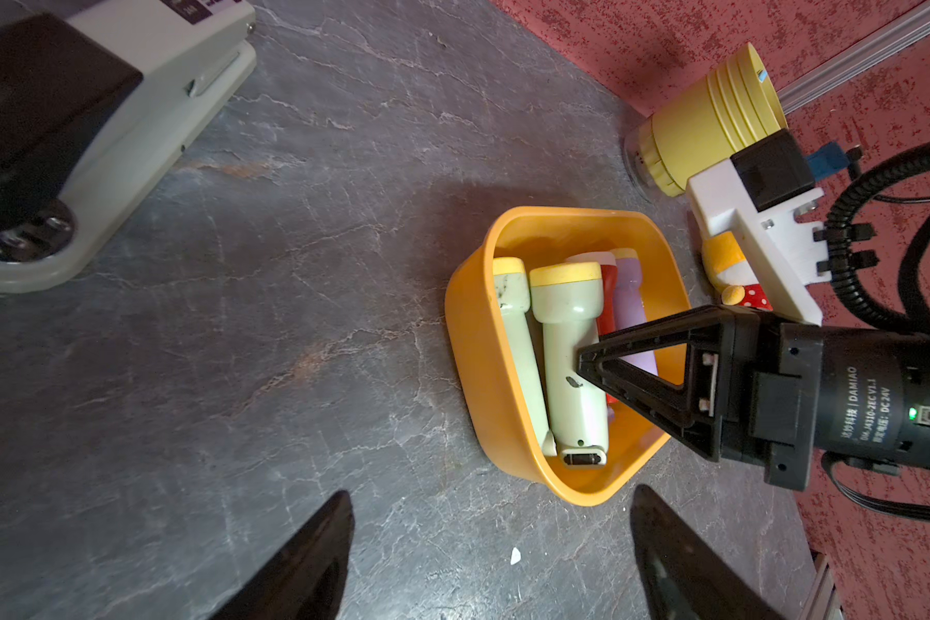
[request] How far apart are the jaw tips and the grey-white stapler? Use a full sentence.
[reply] The Euclidean distance from the gripper fingertips to the grey-white stapler is 0.175 m.
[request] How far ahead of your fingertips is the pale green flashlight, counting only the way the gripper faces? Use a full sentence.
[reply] Depth-wise, along the approach, the pale green flashlight lies in front of the fingers by 0.129 m.
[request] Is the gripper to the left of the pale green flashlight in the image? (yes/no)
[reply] yes
